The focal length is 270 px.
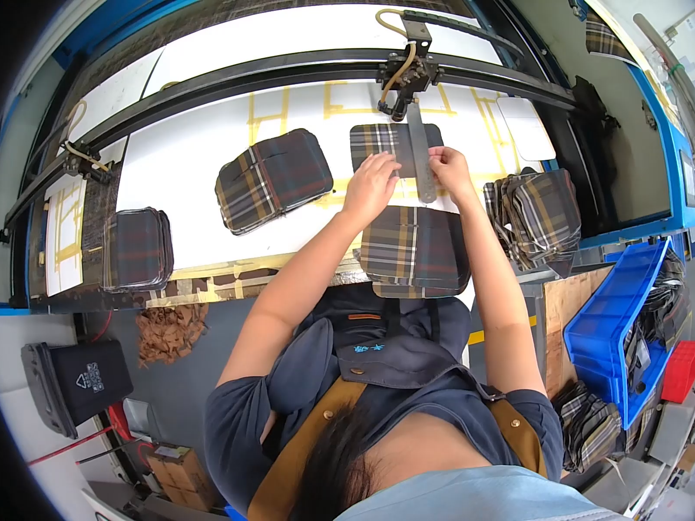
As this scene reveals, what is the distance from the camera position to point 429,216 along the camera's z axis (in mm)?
483

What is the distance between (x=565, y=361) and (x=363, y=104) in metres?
0.819

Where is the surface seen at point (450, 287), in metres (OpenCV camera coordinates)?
(0.194, 0.052, 0.479)

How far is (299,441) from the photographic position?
180mm

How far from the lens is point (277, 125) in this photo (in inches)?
19.55

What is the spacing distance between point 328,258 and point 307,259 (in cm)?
3.5

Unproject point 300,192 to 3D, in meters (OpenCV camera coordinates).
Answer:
(-0.082, -0.115, 0.446)

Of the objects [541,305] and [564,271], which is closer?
[564,271]

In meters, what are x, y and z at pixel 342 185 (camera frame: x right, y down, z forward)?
(-0.011, -0.140, 0.487)

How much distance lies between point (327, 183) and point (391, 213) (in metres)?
0.130

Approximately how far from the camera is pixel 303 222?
47.5cm

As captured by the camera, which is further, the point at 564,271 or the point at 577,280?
the point at 577,280

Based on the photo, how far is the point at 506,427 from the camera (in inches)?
8.27

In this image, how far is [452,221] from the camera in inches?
18.99

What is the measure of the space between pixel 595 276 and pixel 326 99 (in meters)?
0.861

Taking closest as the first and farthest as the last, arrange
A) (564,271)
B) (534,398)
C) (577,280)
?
(534,398) < (564,271) < (577,280)

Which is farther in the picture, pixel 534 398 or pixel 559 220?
pixel 559 220

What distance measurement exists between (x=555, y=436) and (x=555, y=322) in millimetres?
445

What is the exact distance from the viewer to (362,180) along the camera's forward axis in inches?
17.38

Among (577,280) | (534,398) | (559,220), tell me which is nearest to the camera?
(534,398)

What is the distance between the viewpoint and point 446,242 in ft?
1.569

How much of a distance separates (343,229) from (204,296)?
0.293 meters

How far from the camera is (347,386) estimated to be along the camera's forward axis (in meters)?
0.252
